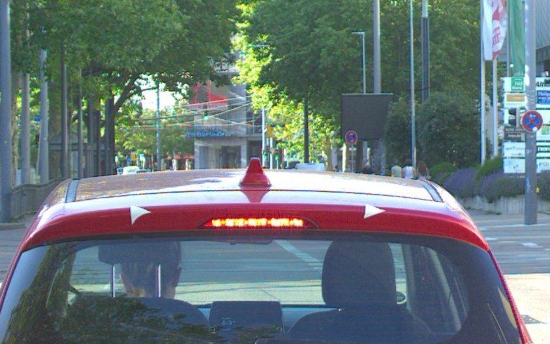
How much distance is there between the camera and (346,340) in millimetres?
5115

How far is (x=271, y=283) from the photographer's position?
17.3ft

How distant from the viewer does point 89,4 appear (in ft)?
214

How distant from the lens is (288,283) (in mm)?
5300

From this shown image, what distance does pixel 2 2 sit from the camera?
63838mm

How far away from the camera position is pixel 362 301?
6.30m

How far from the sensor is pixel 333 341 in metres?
5.21

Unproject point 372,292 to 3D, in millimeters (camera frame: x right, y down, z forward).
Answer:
(231, 284, 5284)

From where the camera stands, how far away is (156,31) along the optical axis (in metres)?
64.3

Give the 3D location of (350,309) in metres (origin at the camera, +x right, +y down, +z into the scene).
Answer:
(0.18, 0.32, 5.22)

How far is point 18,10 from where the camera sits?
2537 inches
